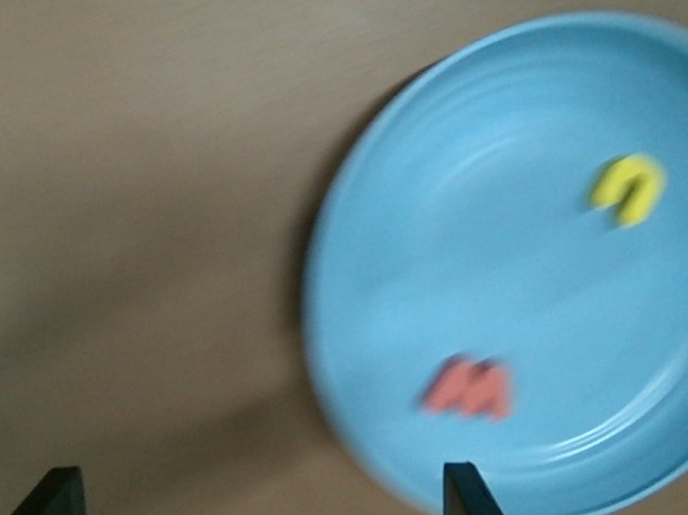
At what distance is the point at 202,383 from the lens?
23.4cm

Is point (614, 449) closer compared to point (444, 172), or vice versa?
point (444, 172)

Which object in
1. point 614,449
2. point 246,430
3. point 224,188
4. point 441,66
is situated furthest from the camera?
point 614,449

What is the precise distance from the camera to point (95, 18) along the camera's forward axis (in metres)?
0.20

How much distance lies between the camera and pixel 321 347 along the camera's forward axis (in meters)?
0.22

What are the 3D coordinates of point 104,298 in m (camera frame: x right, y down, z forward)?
(-0.088, 0.015, 0.219)

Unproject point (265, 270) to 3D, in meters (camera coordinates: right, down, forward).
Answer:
(-0.030, 0.005, 0.230)

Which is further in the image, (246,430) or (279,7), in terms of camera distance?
(246,430)

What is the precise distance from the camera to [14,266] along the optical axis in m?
0.21

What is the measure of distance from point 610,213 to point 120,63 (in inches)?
7.68

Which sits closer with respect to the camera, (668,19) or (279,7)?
(279,7)

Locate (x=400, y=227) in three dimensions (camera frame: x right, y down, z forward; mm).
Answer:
(21, -11, 232)

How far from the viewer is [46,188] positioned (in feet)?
0.68

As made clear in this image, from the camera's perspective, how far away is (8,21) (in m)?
0.19

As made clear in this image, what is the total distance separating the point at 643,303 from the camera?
0.856 feet

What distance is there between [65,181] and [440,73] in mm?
134

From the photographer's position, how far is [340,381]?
0.23 metres

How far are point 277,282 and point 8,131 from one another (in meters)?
0.11

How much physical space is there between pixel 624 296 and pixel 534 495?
90 millimetres

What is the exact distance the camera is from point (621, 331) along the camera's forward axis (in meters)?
0.26

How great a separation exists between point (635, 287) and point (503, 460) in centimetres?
9.0

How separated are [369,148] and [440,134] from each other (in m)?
0.04

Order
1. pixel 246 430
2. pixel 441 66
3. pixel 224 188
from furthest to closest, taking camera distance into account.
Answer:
pixel 246 430 → pixel 224 188 → pixel 441 66
